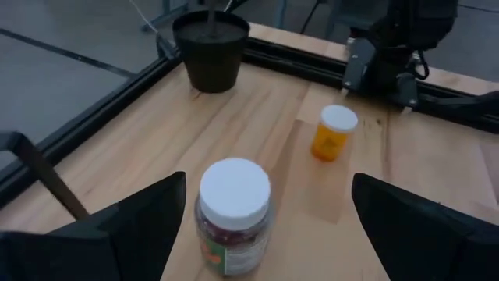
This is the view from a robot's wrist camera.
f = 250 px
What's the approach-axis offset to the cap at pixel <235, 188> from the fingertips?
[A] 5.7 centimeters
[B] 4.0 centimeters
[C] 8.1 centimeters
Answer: [A] 5.7 centimeters
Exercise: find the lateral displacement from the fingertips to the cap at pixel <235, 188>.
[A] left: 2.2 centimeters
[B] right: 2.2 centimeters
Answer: [A] left: 2.2 centimeters
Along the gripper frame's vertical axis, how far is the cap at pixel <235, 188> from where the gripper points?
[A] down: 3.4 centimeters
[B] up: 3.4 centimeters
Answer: [A] down: 3.4 centimeters
